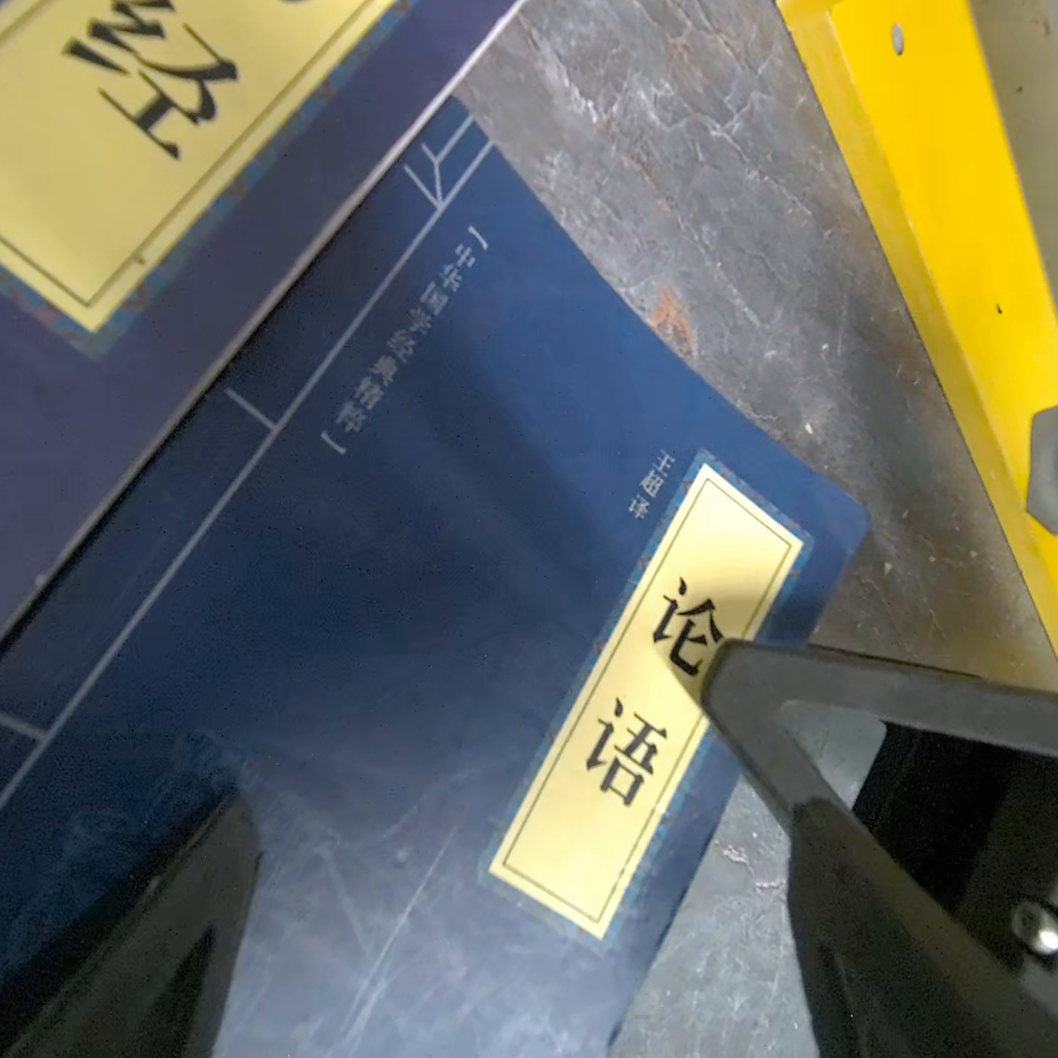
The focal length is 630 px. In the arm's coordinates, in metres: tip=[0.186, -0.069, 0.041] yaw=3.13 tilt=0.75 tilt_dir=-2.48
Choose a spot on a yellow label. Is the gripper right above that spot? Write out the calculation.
Yellow label: pixel (722, 560)
Going straight down, the gripper lands at: (441, 787)
Offset right in the image ~ 0.063 m
Offset up in the image ~ 0.034 m
Image right, in the arm's axes = (cos(yaw), sin(yaw)) = (cos(3.13), sin(3.13)) = (-1.000, 0.012)
Image up, in the arm's axes = (-sin(yaw), cos(yaw)) = (-0.012, -1.000)
Move = offset right * image right + offset up * image up = 0.063 * (-1.000, 0.012) + 0.034 * (-0.012, -1.000) = (-0.063, -0.033) m
Target = tip + move = (0.186, -0.069) + (-0.063, -0.033) = (0.123, -0.102) m
Length of the move = sqrt((-0.063)**2 + (-0.033)**2) = 0.071 m
Lined up (within 0.02 m)? 0.071 >= 0.02, so no
